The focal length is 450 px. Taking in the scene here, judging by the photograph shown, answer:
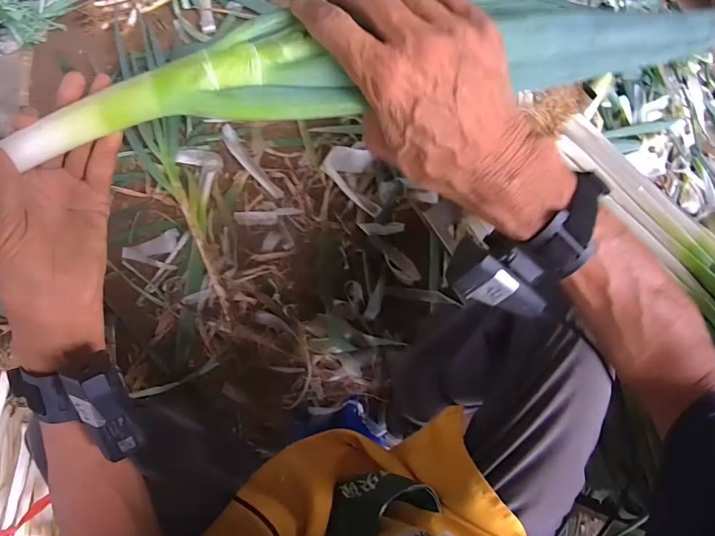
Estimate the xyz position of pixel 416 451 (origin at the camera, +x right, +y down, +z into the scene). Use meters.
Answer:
(0.080, 0.227, 0.524)

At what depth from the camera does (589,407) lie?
402 mm

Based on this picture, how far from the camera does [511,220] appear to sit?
0.774ft

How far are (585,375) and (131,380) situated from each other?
0.749 m

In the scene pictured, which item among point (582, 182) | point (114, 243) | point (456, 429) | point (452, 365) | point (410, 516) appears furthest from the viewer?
point (114, 243)

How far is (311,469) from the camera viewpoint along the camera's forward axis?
0.476 metres

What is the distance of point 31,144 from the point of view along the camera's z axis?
20.3cm

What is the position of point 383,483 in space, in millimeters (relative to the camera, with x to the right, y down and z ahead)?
(39, 247, 475)

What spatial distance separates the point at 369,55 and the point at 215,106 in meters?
0.088

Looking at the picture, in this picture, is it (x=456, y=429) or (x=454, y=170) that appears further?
(x=456, y=429)

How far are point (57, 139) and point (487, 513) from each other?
1.601 feet

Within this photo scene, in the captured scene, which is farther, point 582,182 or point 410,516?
point 410,516

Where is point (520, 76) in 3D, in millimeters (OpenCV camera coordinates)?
(109, -117, 256)

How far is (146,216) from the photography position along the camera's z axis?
2.825ft

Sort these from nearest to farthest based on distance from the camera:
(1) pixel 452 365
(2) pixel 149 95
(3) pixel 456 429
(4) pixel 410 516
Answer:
(2) pixel 149 95
(4) pixel 410 516
(3) pixel 456 429
(1) pixel 452 365

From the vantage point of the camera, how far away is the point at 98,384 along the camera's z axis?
0.208 m

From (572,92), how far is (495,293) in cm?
51.7

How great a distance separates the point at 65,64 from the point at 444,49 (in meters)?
1.167

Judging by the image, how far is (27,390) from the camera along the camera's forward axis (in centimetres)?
22.4

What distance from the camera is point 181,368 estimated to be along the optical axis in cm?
78.2

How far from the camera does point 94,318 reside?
0.801 ft

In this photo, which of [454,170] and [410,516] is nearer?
[454,170]

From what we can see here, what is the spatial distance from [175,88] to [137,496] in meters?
0.280
